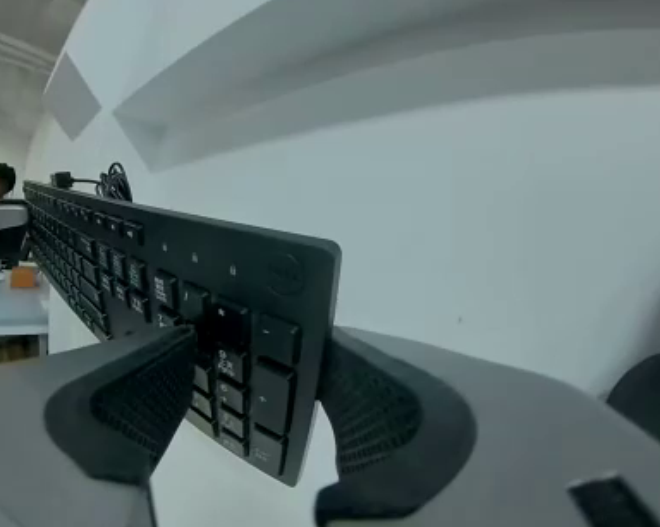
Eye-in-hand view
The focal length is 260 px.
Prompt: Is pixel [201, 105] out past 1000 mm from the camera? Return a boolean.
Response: false

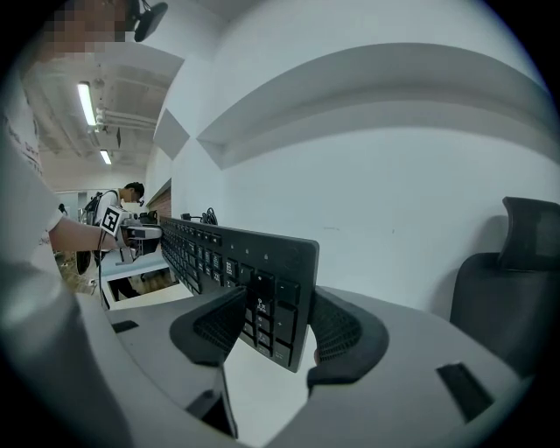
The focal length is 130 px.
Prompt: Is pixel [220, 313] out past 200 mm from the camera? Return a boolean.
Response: false

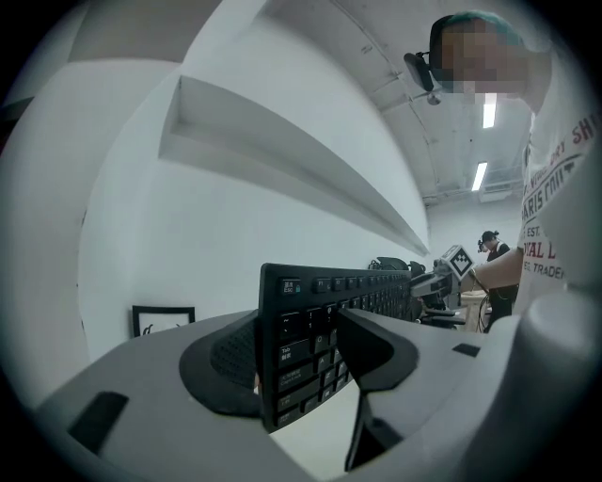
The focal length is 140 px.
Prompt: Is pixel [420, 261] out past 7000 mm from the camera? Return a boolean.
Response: false

